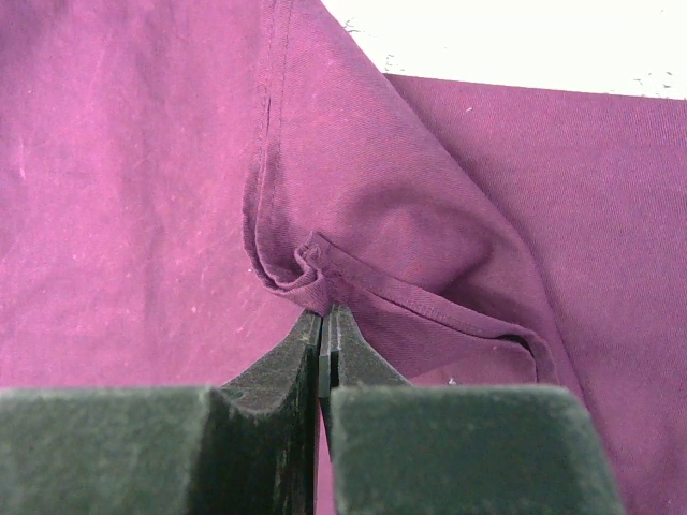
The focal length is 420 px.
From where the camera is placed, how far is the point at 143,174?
0.744 feet

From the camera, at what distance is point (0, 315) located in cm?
25.1

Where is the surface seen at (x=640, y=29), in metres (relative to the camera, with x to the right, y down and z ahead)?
(0.113, -0.088, 0.160)

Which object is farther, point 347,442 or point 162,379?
point 162,379

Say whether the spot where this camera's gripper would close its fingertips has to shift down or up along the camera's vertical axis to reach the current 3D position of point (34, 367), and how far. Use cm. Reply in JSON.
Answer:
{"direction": "down", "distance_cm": 4.7}

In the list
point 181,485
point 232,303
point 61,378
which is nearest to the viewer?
point 181,485

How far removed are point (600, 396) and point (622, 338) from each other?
2.7 cm

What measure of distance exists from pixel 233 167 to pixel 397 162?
0.308 feet

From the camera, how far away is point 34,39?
23.2cm

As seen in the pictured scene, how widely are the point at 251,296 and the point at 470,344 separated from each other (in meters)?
0.114

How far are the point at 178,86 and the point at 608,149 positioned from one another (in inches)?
7.95

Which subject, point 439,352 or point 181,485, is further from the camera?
point 439,352

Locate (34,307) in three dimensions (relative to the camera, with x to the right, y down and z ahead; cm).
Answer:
(-18.7, 2.9, 25.1)

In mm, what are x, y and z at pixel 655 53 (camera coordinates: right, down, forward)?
(118, -79, 160)

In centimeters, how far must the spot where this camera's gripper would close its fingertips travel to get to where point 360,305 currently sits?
1.7

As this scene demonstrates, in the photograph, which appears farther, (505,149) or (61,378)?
(61,378)

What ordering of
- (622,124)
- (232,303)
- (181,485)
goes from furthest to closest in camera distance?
(232,303) → (622,124) → (181,485)

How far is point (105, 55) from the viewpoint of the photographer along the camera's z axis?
223 millimetres

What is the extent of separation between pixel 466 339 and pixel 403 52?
0.125 meters

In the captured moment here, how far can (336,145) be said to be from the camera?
0.164 metres

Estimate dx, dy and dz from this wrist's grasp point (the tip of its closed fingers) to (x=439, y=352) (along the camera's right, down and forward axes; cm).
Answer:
(4.4, 1.8, 1.7)

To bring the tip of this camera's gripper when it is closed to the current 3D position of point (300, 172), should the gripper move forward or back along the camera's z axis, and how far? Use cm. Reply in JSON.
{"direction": "forward", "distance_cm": 2.3}

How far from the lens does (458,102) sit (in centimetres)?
18.0

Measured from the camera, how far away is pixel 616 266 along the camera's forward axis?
6.78 inches

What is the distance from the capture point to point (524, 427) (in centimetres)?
3.2

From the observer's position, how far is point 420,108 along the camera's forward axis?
185 mm

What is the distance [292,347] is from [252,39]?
0.162 metres
